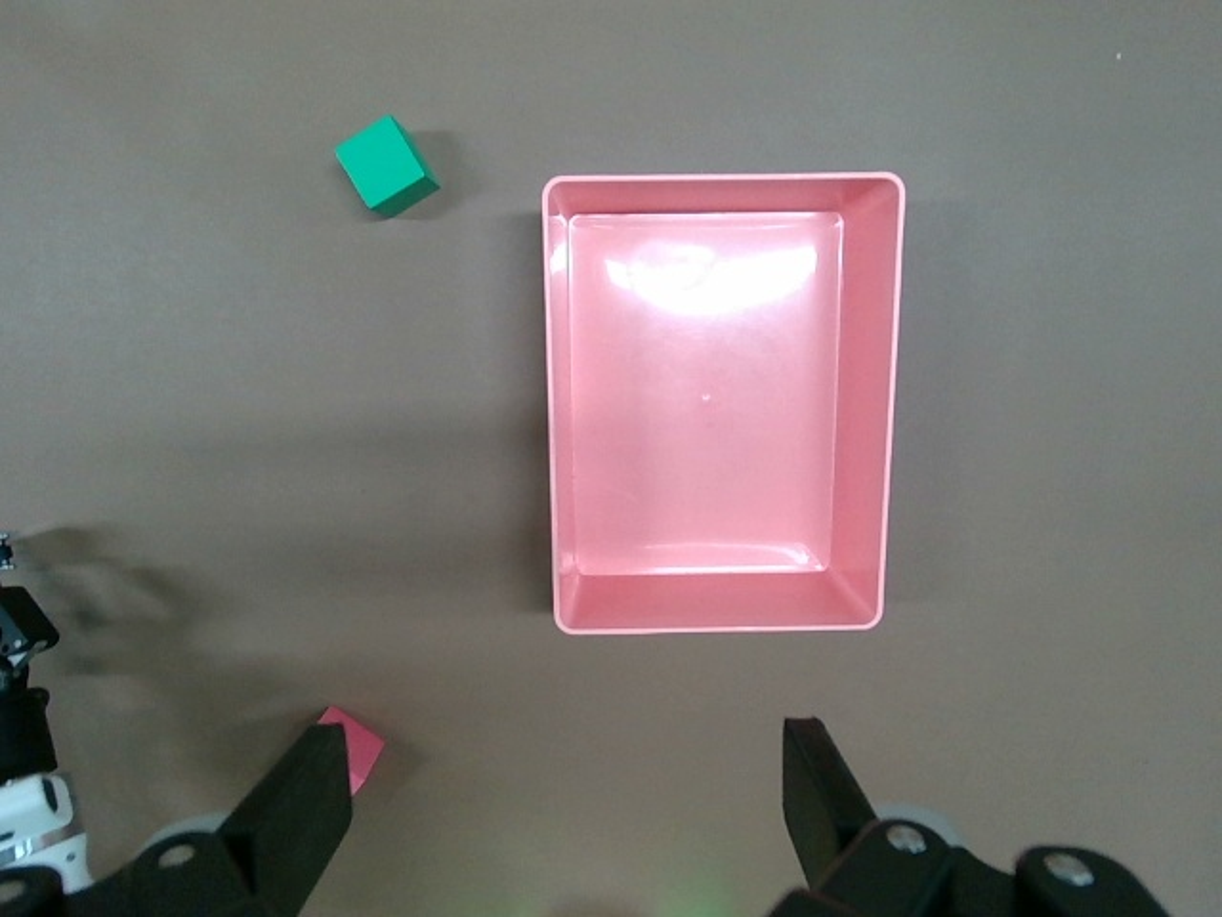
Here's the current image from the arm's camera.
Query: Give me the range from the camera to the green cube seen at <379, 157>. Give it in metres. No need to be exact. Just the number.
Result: 0.53
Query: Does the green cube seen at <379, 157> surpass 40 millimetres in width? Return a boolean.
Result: True
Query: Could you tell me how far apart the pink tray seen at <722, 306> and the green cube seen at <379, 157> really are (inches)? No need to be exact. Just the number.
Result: 11
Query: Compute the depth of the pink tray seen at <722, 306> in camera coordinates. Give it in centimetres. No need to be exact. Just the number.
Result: 59
